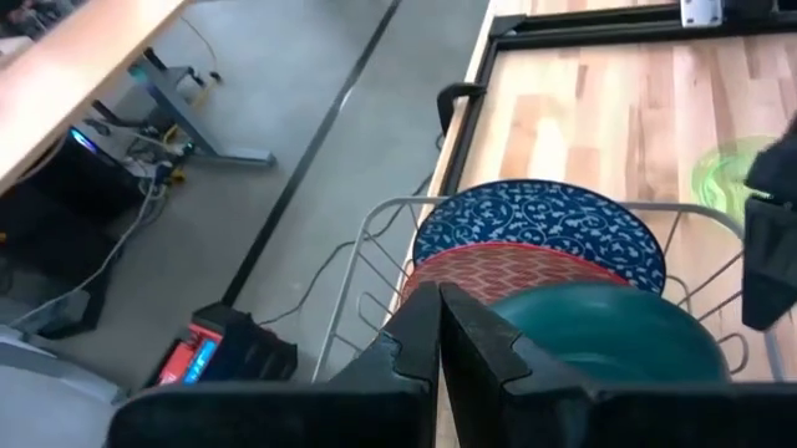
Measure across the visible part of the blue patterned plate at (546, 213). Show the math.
Physical span: about 17.8 cm
Opposite edges: (427, 216), (658, 243)
Span in the image = sqrt((658 - 427)^2 + (243 - 216)^2) = 233 px
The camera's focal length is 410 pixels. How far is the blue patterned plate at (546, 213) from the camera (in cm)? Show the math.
Depth = focal length * physical span / span in the image = 410 * 17.8 / 233 = 31.3 cm
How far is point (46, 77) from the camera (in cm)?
143.1
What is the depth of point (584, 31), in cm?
66.5
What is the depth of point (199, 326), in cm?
110.7
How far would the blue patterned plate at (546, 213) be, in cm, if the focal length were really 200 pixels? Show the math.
Depth = focal length * physical span / span in the image = 200 * 17.8 / 233 = 15.3 cm
